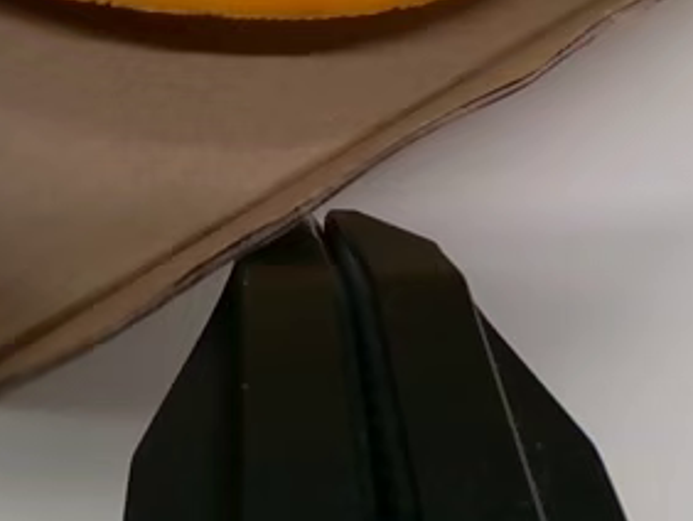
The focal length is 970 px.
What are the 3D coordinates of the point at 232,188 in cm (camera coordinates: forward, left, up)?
(11.5, 1.4, 0.9)

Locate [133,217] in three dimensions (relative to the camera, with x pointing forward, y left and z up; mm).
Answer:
(110, 25, 5)

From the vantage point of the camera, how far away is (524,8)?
0.132m

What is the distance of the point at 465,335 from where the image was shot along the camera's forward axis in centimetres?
7.4

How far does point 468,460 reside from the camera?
64 mm

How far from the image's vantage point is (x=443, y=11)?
12.7 centimetres

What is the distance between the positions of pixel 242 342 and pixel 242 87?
53 mm

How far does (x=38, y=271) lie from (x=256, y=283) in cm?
3.9

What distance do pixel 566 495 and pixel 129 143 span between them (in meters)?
0.067

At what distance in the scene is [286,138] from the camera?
117mm

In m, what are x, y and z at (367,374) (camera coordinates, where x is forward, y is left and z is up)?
(0.071, -0.001, -0.008)

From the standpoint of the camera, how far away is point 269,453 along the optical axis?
62mm

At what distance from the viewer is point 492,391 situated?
69 mm

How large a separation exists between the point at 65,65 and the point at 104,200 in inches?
0.66

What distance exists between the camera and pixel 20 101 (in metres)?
0.108

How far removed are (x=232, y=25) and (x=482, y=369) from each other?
0.063 metres

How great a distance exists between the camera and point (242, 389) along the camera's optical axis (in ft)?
0.219
